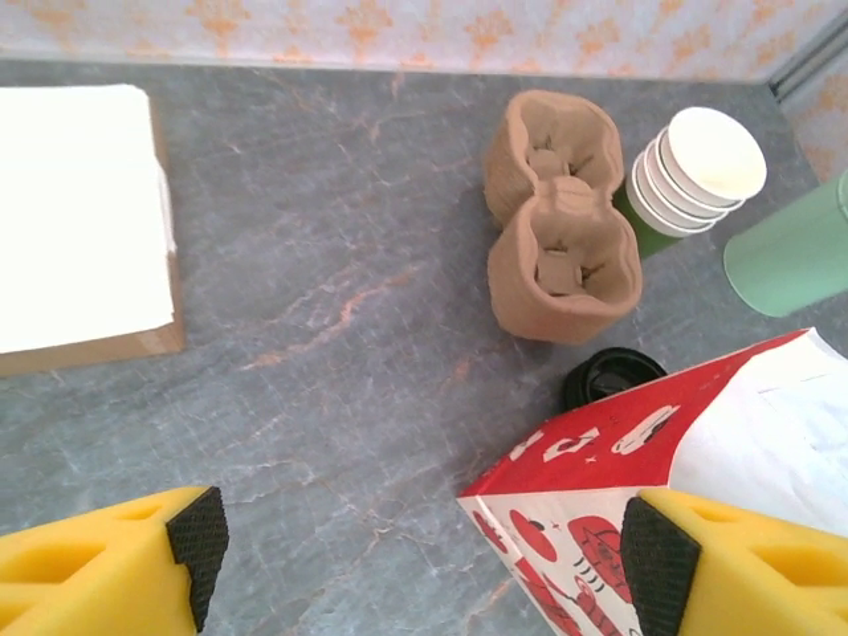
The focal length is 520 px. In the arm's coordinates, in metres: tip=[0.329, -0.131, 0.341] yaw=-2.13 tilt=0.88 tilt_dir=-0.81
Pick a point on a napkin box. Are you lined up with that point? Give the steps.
Napkin box: pixel (80, 225)
Spot straight below the gripper: (301, 528)
Gap right in the image ≈ -0.175 m
Gap up in the image ≈ 0.199 m
Image right, in the arm's axes = (cos(yaw), sin(yaw)) = (cos(-2.13), sin(-2.13)) = (-0.531, -0.848)
Image up, in the arm's axes = (-sin(yaw), cos(yaw)) = (0.848, -0.531)
Move = gap right * image right + gap up * image up = -0.175 * (-0.531, -0.848) + 0.199 * (0.848, -0.531) = (0.262, 0.043) m
New position = tip + move = (0.329, -0.131) + (0.262, 0.043) = (0.591, -0.088) m
Distance to move = sqrt(0.262^2 + 0.043^2) = 0.266 m
Lined up (within 0.02 m)? 0.266 >= 0.02, so no
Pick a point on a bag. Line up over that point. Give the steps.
Bag: pixel (596, 478)
Spot straight below the gripper: (301, 528)
Gap right in the image ≈ 0.118 m
Gap up in the image ≈ 0.019 m
Image right, in the arm's axes = (cos(yaw), sin(yaw)) = (cos(-2.13), sin(-2.13)) = (-0.531, -0.848)
Image up, in the arm's axes = (-sin(yaw), cos(yaw)) = (0.848, -0.531)
Move = gap right * image right + gap up * image up = 0.118 * (-0.531, -0.848) + 0.019 * (0.848, -0.531) = (-0.047, -0.110) m
New position = tip + move = (0.329, -0.131) + (-0.047, -0.110) = (0.282, -0.241) m
Distance to move = sqrt((-0.047)^2 + (-0.110)^2) = 0.120 m
Lined up already (within 0.02 m)? 0.120 >= 0.02, so no
